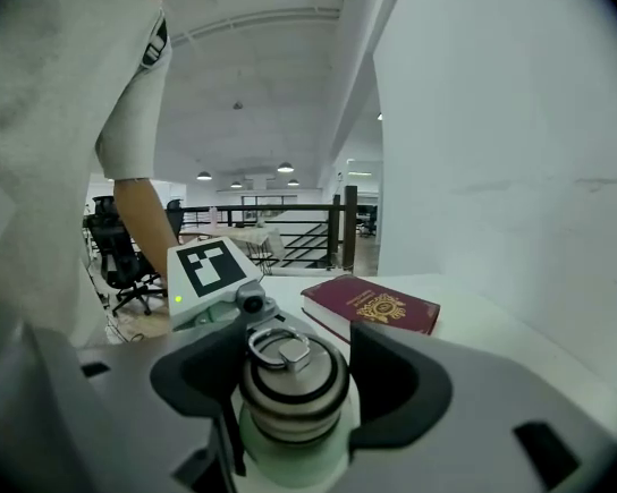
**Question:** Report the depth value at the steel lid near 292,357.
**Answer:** ~7 centimetres.

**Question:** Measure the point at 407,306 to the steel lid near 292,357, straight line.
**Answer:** ~27 centimetres.

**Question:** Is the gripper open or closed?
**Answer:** The gripper's jaws are closed around a bottle-like container with a metal top.

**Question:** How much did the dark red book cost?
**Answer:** Can't tell from the photo.

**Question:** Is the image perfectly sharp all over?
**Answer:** No, it looks somewhat soft, and the nearest parts of the gripper are blurry.

